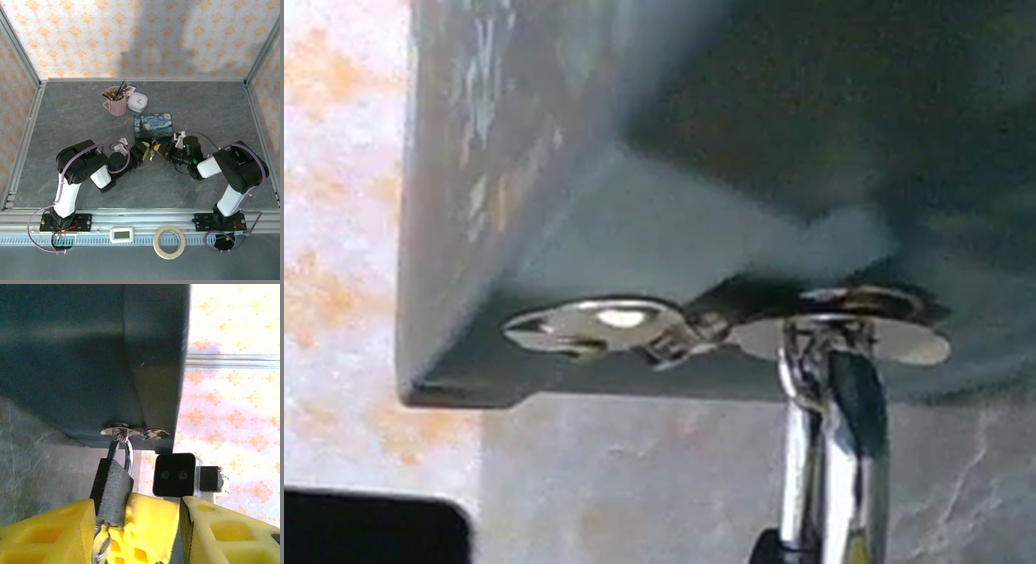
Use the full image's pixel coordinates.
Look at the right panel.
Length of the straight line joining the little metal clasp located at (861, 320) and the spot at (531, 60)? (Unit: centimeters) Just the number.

3.3

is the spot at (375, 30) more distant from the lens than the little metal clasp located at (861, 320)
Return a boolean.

True

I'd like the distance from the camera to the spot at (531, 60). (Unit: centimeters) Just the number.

7.6

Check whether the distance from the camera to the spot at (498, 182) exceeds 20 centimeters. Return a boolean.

False

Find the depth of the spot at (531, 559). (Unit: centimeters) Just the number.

50.1

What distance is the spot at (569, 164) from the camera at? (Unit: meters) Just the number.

0.067

